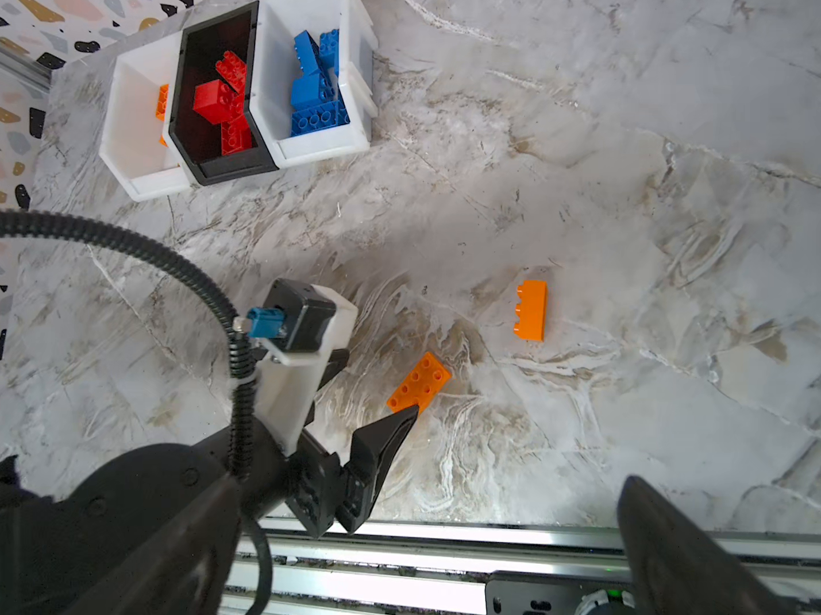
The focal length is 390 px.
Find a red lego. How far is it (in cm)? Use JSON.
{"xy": [213, 101], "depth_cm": 47.5}
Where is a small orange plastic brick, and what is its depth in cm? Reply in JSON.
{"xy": [535, 288], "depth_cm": 33.1}
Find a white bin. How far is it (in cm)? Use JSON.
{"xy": [316, 6], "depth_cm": 45.3}
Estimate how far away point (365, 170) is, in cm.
45.2
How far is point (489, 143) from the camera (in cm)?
40.8
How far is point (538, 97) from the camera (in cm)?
40.0
